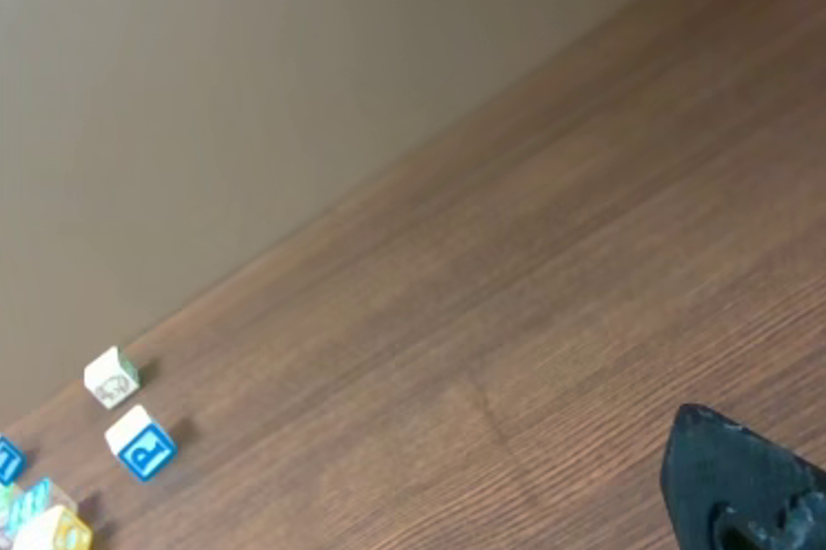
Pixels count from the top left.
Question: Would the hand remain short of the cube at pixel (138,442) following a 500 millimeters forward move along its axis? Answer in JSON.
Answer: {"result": false}

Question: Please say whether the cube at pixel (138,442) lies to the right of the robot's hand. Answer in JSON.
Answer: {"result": false}

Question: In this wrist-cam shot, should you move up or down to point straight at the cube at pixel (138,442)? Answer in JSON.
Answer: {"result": "down"}

